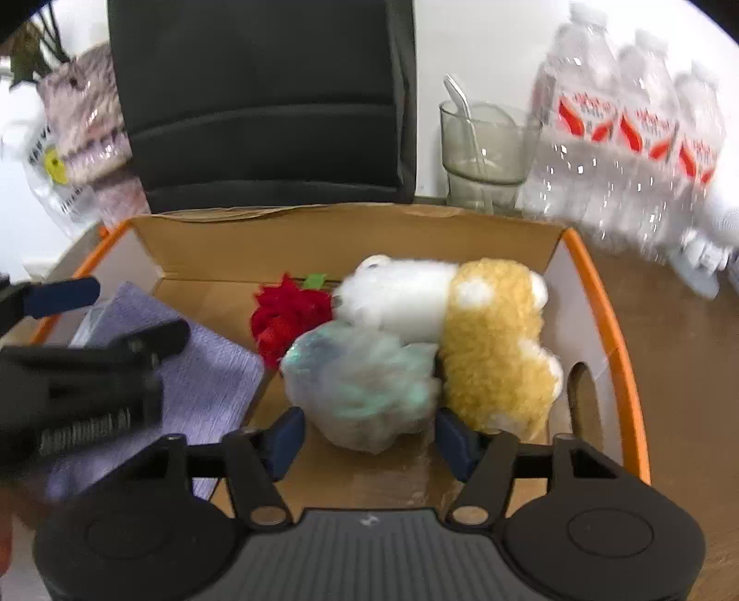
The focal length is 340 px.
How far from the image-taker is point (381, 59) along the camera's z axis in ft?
0.50

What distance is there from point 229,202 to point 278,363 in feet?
0.56

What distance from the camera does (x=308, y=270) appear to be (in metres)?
0.23

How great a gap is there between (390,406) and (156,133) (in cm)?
29.2

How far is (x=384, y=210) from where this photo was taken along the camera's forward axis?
18.6 centimetres

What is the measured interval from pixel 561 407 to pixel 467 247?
0.10 metres

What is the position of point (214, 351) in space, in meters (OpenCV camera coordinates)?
(-0.090, 0.010, 0.184)

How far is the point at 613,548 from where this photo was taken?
0.126 ft

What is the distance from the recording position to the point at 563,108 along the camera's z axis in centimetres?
19.2

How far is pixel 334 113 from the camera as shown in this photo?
18.8 cm

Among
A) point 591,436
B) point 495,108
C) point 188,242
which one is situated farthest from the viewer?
point 495,108

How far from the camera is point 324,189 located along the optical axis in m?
0.24

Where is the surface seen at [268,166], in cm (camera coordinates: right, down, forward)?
(-7.9, -12.8, 23.3)

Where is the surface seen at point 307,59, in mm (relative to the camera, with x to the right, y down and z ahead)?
(-39, -171, 162)

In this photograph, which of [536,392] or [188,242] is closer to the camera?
[536,392]

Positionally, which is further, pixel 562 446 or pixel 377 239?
pixel 377 239

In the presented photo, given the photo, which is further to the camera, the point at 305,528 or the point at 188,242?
the point at 188,242

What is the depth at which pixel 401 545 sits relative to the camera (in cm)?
4.9

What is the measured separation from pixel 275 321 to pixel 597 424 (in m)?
0.17

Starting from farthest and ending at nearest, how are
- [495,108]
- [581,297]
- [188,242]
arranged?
[495,108], [188,242], [581,297]

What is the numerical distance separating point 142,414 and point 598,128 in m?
0.34

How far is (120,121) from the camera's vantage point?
22.6cm

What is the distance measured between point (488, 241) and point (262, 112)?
17.9 centimetres
